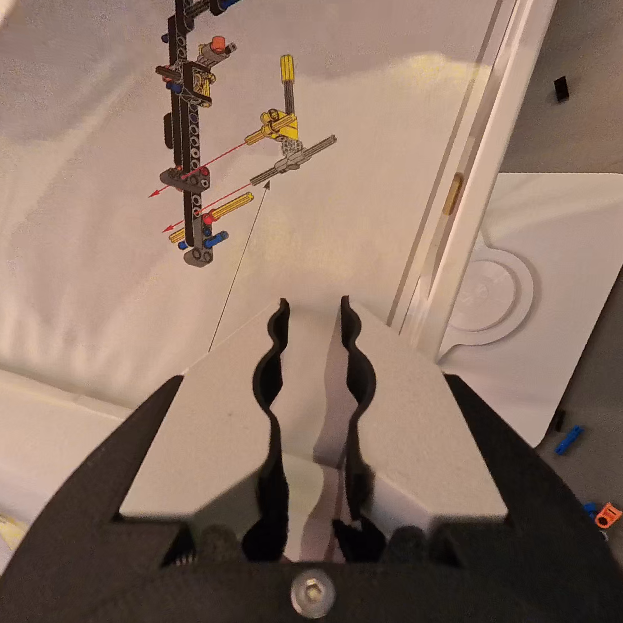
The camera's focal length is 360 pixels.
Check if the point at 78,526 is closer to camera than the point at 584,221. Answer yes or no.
yes

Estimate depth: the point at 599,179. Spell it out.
two hundred eighty millimetres

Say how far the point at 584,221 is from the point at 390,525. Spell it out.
three hundred four millimetres

